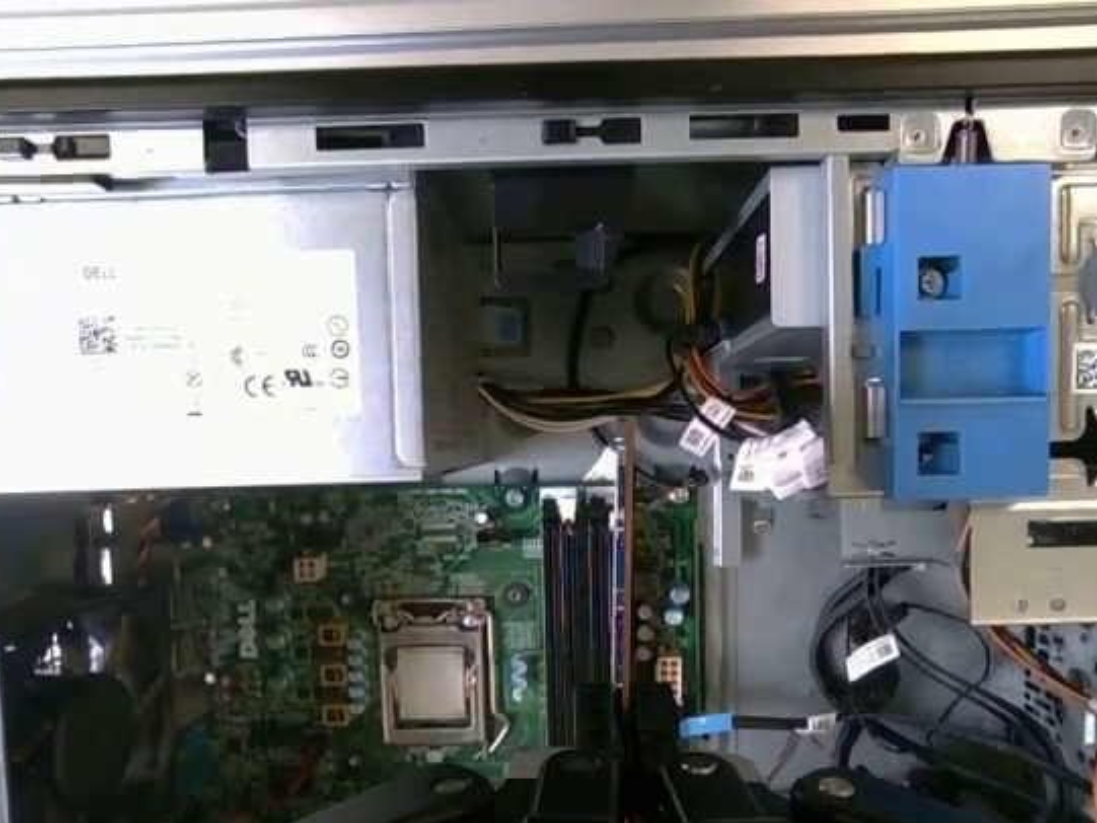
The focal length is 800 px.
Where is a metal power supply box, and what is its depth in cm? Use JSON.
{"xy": [215, 335], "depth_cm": 21.0}
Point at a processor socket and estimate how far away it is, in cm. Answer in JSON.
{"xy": [434, 639], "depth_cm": 35.6}
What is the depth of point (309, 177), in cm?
20.5
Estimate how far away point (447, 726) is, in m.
0.359
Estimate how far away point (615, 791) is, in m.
0.112
